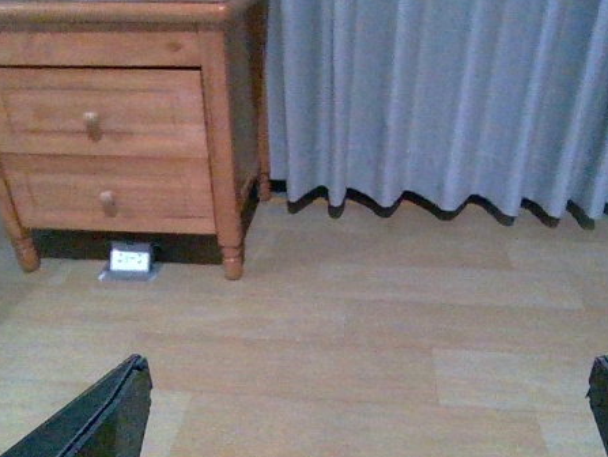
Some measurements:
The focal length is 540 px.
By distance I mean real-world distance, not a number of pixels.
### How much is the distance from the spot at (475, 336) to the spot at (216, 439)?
462 mm.

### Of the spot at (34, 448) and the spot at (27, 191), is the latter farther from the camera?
Yes.

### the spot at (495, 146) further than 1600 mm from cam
No.

